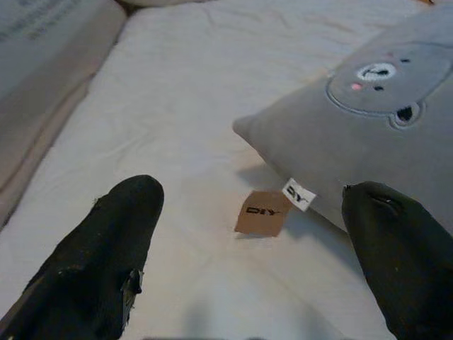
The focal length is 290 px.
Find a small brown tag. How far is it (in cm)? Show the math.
Location: (265, 209)
Opposite edges: (242, 205), (284, 222)
Apparent size = √((284 − 242)² + (222 − 205)²) = 45 px
Physical size ≈ 4.0 cm
Depth = focal length × physical size / apparent size = 290 × 4.0 / 45 = 25.8 cm
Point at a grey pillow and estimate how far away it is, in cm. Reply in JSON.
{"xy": [373, 120], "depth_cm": 17.9}
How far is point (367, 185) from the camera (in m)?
0.091
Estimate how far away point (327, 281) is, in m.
0.230
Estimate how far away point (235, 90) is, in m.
0.469
